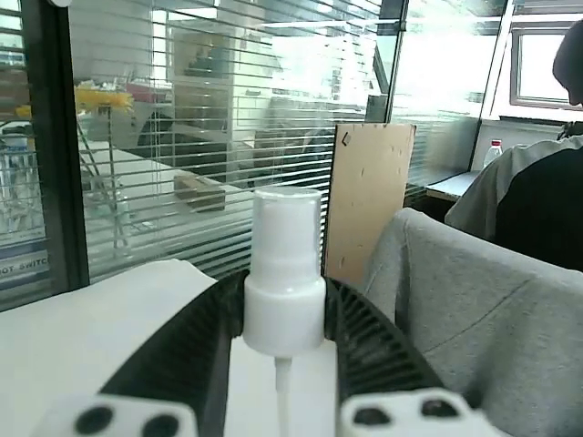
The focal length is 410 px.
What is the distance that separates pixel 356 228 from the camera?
120.2 centimetres

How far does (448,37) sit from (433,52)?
4.19 inches

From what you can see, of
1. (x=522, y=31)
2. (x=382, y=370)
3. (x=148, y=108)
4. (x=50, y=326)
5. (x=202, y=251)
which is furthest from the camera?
(x=522, y=31)

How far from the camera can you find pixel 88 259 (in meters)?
0.696

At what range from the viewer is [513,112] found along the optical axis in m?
1.832

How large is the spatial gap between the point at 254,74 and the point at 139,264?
44.4cm

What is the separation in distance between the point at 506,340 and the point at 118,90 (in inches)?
25.46

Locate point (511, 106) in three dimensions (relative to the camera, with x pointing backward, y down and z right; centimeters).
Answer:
(-183.2, -50.1, 93.9)

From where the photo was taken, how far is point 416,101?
137.7 centimetres

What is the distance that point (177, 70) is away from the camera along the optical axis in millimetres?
722

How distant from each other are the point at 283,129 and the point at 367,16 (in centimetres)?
40.2

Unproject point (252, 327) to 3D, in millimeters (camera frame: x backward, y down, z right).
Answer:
(-123, 33, -14)

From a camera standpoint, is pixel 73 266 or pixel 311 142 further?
pixel 311 142

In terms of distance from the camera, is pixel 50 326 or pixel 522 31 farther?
pixel 522 31

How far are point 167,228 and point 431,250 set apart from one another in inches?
20.37

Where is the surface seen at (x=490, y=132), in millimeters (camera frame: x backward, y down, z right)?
(-1893, -397, 874)

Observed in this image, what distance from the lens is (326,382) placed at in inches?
19.73

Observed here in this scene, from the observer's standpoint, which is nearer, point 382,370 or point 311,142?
point 382,370

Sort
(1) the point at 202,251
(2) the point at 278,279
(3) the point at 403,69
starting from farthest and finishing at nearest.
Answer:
1. (3) the point at 403,69
2. (1) the point at 202,251
3. (2) the point at 278,279

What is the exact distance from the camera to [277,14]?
0.857 metres

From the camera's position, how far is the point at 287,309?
0.119 metres

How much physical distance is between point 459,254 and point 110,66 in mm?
573

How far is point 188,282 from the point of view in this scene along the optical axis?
0.697 meters
